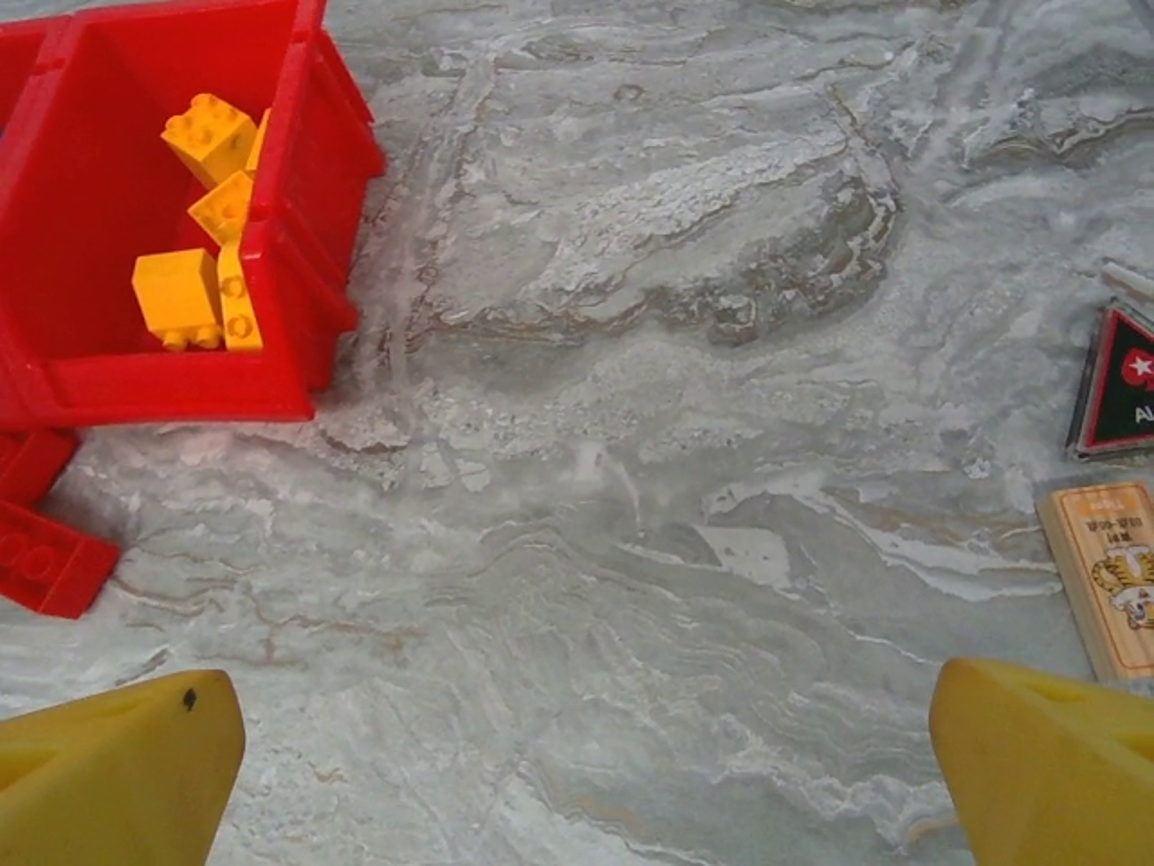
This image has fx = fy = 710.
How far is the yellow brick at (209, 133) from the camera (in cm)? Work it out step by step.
Physical size: about 3.6 cm
Endpoints: (188, 110), (242, 168)
Size in the image = sqrt((242 - 188)^2 + (168 - 110)^2) = 79 px
Distance = focal length * physical size / size in the image = 710 * 3.6 / 79 = 32.4 cm
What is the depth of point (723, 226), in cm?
30.9
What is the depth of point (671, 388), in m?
0.284
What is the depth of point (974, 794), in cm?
8.5
